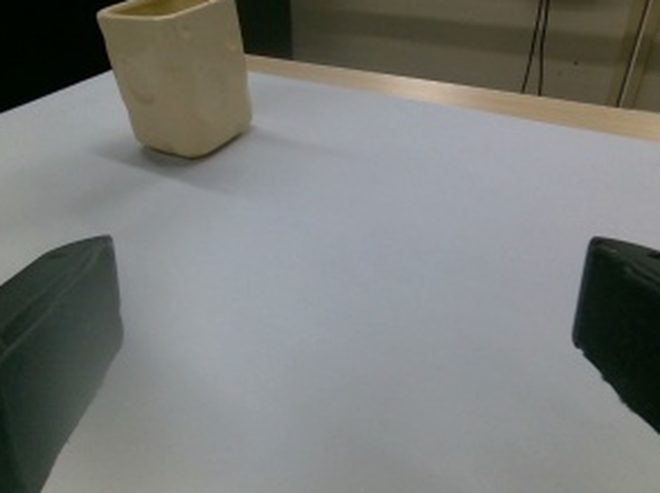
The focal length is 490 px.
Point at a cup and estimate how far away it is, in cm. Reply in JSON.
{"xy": [179, 73], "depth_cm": 33.8}
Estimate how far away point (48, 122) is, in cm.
48.4
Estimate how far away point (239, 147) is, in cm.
39.5
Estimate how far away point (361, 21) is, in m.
1.55
